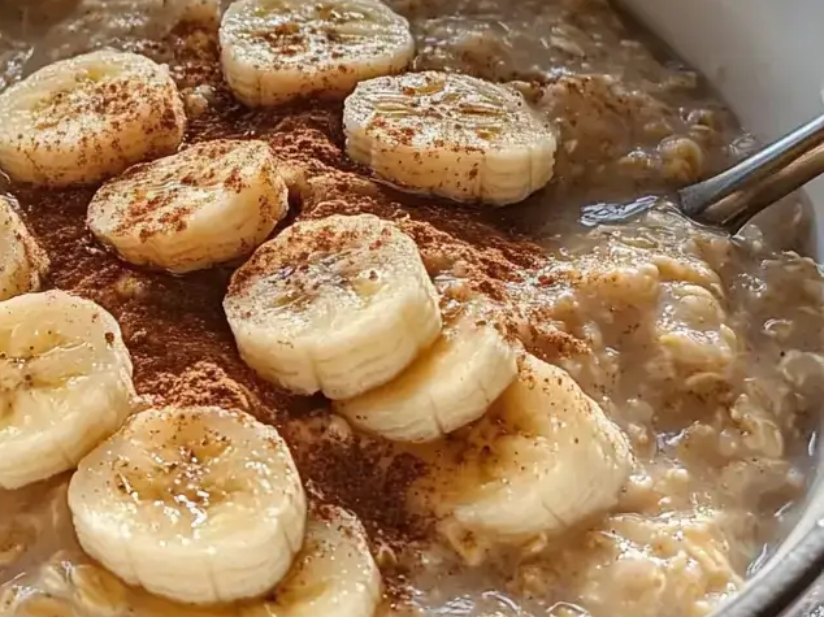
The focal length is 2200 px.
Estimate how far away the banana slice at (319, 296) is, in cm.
28.0
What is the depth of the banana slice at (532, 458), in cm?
26.9
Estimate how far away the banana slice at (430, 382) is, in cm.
27.4
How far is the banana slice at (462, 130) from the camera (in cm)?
31.2
